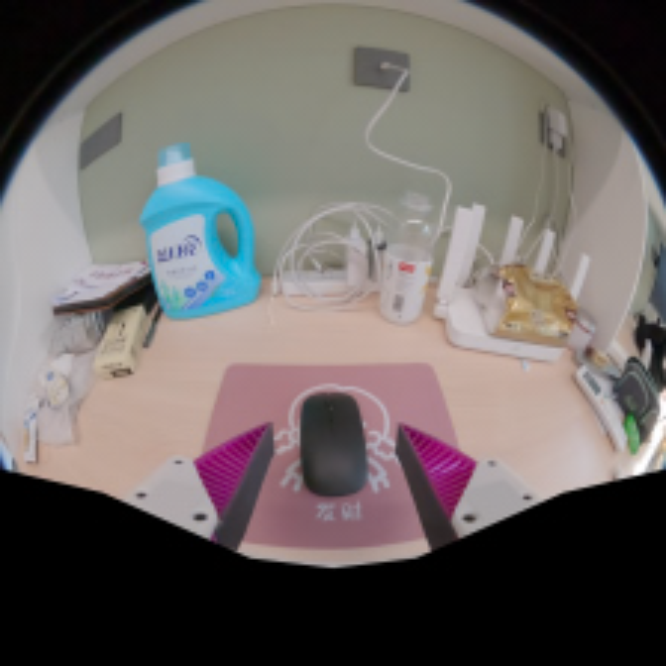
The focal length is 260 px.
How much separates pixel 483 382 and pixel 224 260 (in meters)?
0.408

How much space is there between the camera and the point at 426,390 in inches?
11.22

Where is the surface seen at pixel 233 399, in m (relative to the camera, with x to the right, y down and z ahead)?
(-0.112, 0.076, 0.270)

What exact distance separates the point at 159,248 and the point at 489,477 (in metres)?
0.424

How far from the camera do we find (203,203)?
28.7 cm

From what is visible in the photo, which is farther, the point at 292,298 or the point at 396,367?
the point at 292,298

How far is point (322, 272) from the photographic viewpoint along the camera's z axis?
44.1cm

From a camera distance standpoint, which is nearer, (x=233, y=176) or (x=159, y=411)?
(x=159, y=411)

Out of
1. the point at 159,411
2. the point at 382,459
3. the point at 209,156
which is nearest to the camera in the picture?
the point at 382,459

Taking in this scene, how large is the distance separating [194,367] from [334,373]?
0.183 metres

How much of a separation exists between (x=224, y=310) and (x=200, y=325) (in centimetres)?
4.7

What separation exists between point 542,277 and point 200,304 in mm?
517

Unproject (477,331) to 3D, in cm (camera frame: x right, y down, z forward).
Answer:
(20.1, -0.1, 32.5)

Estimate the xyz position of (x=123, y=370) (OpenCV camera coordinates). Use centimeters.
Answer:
(-29.6, 5.4, 27.2)

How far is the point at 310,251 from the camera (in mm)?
446

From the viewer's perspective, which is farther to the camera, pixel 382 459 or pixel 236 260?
pixel 236 260

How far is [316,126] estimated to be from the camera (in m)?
0.310

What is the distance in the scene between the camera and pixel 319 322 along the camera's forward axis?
1.246 ft

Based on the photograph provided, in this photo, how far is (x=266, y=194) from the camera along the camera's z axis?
0.386 metres

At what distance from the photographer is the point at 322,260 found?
45.7 cm

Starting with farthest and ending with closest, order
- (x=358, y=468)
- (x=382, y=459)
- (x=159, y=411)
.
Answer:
(x=159, y=411) → (x=382, y=459) → (x=358, y=468)

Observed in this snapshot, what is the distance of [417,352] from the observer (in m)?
0.336

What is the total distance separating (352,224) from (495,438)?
38.4 cm
